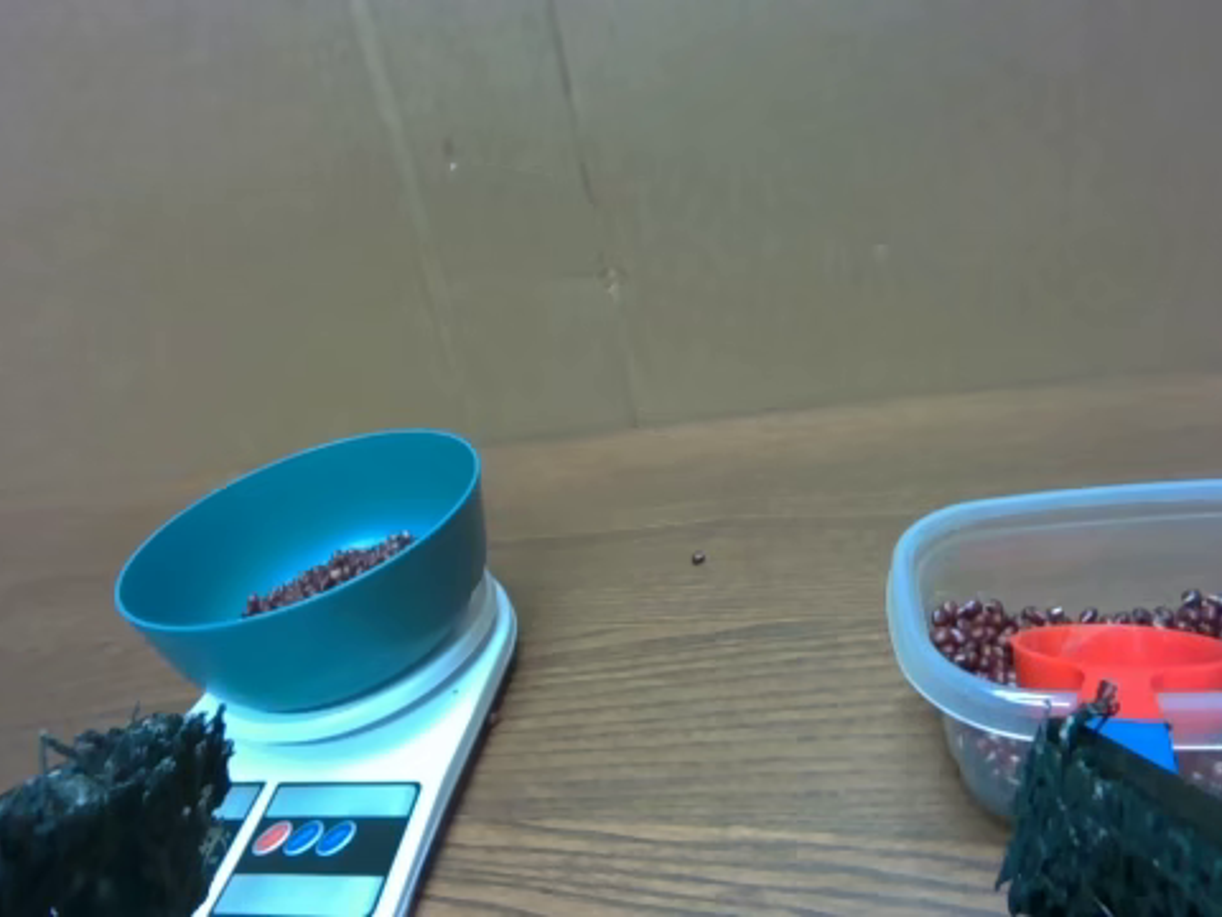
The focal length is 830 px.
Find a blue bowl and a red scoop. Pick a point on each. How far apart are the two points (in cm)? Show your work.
Blue bowl: pixel (304, 658), depth ≈ 32.3 cm
Red scoop: pixel (1067, 671), depth ≈ 25.3 cm
Offset in the image plane ≈ 26.3 cm
Depth offset = 32.3 - 25.3 = 7.0 cm
Total distance = √(offset in the image plane² + depth offset²) = √(26.3² + 7.0²) = 27.2 cm
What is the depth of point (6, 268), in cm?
72.2
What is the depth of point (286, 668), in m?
0.324
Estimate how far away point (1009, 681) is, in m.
0.298
